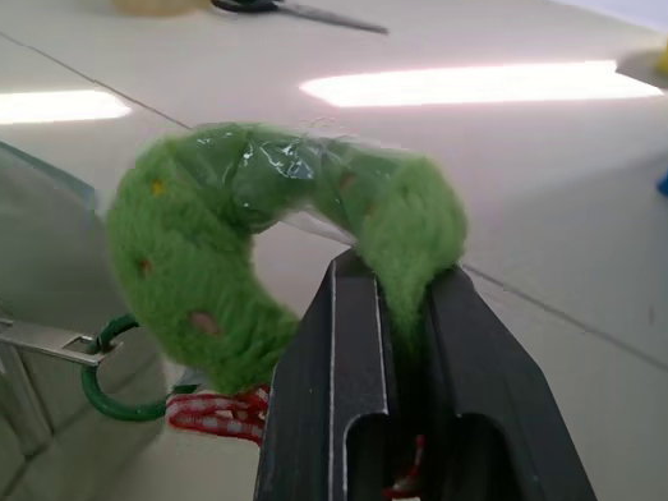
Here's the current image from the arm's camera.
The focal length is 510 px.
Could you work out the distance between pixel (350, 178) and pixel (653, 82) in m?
0.469
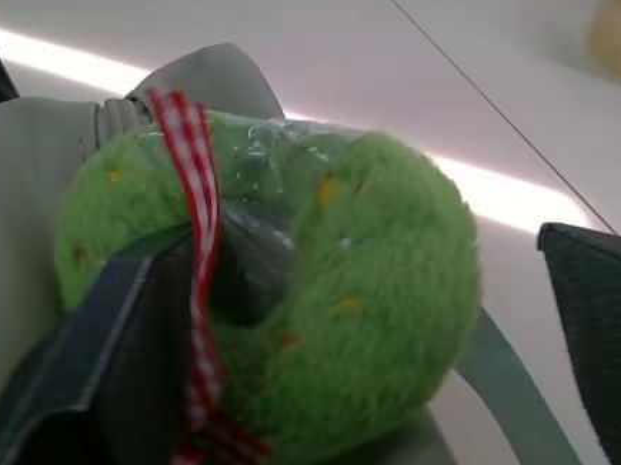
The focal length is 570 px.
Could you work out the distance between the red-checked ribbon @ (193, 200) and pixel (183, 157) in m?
0.009
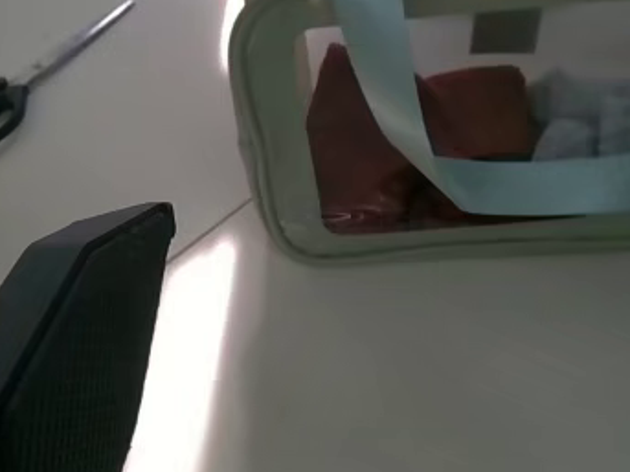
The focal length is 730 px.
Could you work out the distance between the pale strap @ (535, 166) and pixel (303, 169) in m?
0.096
